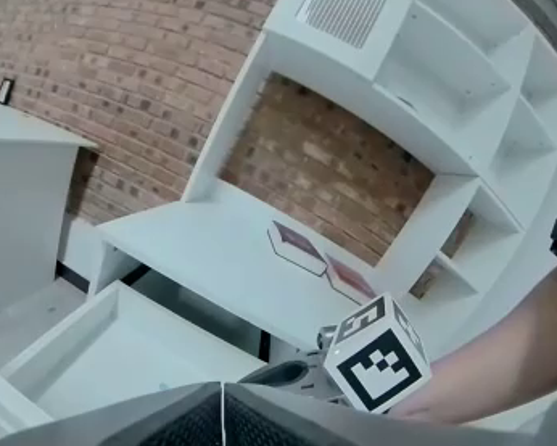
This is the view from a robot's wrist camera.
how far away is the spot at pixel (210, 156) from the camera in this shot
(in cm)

66.5 cm.

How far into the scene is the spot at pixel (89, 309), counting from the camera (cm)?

28.7 cm.

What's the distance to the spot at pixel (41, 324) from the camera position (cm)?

65.8 cm.

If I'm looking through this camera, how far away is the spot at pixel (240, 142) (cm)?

90.8 cm.

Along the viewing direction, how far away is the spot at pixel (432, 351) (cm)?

74.1 cm.

